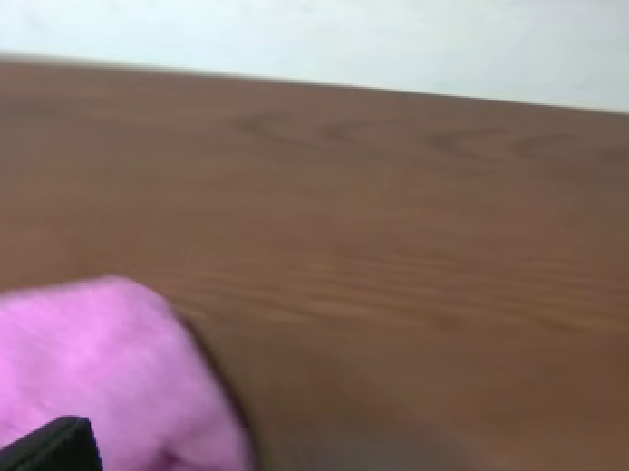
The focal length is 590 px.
pixel <321, 297> distance to camera: 17.1 in.
which farther pixel <499, 314> vs pixel <49, 165>: Pixel <49, 165>.
distance between pixel <379, 450> and pixel <499, 314>: 5.9 in.
pixel <49, 165>–pixel <551, 386> distance: 17.5 in.
est. distance pixel <481, 46> to pixel <216, 428>: 21.6 in.
pixel <481, 46> behind pixel <216, 428> (depth): 15.3 in.
measured depth of pixel <551, 386>: 15.2 in.
viewer distance to pixel <379, 450>: 13.6 in.
